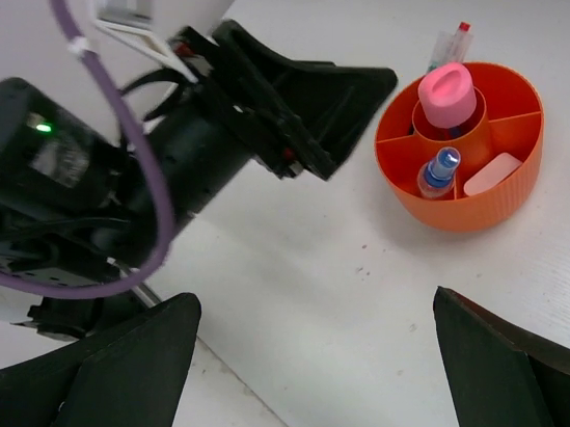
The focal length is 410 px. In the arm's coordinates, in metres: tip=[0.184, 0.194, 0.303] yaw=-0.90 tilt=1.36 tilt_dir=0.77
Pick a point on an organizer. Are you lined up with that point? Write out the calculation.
Organizer: at (507, 123)
Going straight down, the gripper lands at: (450, 390)
Gap right in the picture ~ 0.093 m
Gap up in the picture ~ 0.201 m
Picture right, in the arm's axes = (cos(yaw), sin(yaw)) = (cos(-0.90), sin(-0.90)) = (0.622, -0.783)
Picture up, in the arm's axes = (-sin(yaw), cos(yaw)) = (0.783, 0.622)
Move = gap right * picture right + gap up * picture up = 0.093 * (0.622, -0.783) + 0.201 * (0.783, 0.622) = (0.215, 0.052) m
Goal = tip + move = (0.184, 0.194) + (0.215, 0.052) = (0.399, 0.246) m
Distance to move = sqrt(0.215**2 + 0.052**2) = 0.221 m
Lined up (within 0.02 m)? 0.221 >= 0.02, so no
